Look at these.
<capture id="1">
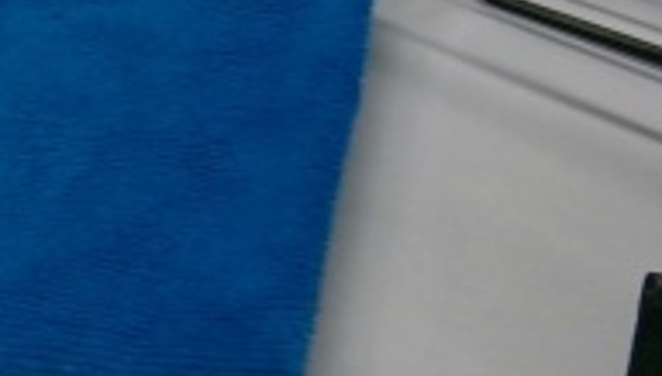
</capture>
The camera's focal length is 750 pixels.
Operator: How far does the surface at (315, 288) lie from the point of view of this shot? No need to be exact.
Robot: Approx. 16 cm
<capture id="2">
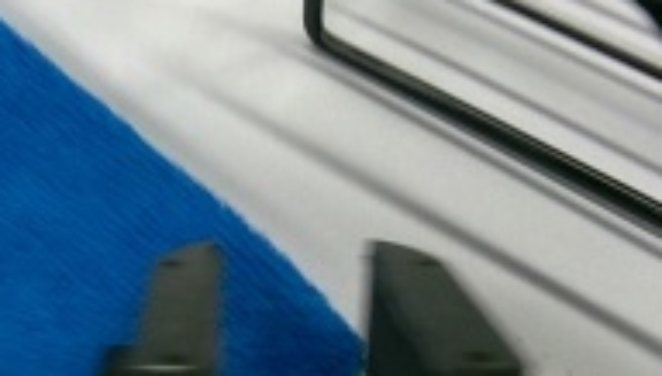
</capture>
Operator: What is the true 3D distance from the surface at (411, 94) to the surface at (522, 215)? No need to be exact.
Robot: Approx. 4 cm
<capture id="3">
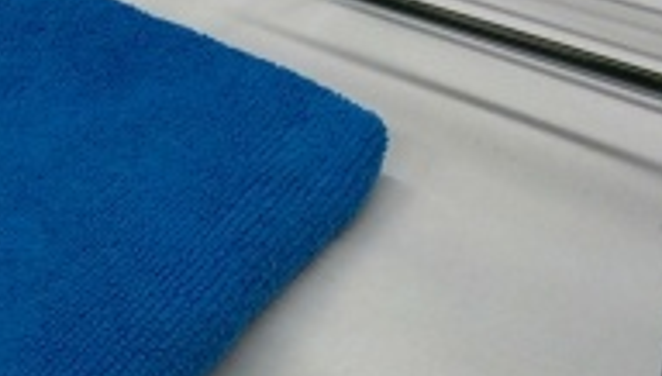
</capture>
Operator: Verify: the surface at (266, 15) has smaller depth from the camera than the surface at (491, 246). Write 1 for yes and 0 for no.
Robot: 0
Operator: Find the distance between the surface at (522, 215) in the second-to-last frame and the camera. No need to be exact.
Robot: Approx. 16 cm
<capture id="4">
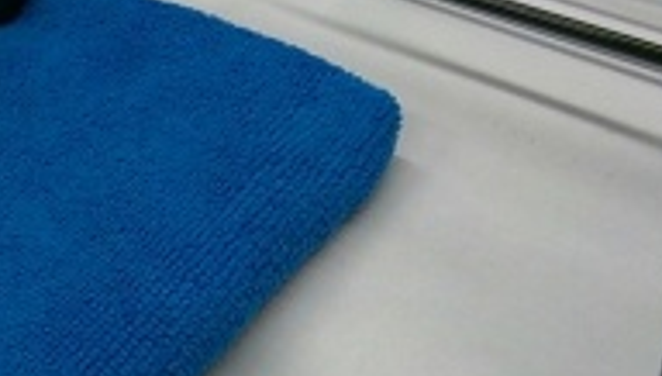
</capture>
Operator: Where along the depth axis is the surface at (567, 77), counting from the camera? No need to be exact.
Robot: Approx. 20 cm
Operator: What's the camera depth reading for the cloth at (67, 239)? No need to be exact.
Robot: Approx. 16 cm
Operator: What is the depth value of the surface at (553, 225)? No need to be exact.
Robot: Approx. 17 cm
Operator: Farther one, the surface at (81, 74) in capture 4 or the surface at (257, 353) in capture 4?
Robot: The surface at (81, 74) in capture 4
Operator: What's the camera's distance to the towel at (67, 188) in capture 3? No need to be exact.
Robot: Approx. 18 cm
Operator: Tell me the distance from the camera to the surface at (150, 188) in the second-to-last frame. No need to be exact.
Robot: Approx. 18 cm
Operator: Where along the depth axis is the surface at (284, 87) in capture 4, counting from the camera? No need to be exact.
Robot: Approx. 19 cm
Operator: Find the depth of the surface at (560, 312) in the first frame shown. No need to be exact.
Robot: Approx. 17 cm
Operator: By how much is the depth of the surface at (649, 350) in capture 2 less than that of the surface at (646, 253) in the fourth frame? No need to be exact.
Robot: 2 cm
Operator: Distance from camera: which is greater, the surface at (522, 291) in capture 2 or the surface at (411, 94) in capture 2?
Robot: The surface at (411, 94) in capture 2
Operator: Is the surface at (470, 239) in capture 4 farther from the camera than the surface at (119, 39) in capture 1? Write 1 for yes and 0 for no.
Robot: 0
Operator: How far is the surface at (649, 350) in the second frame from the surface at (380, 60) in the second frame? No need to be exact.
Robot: Approx. 8 cm
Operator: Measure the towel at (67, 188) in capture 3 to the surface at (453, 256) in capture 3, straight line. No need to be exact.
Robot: Approx. 10 cm
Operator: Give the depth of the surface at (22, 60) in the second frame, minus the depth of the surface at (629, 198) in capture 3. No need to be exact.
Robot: -3 cm
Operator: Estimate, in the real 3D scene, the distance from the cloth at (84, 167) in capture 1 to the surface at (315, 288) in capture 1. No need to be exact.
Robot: Approx. 7 cm
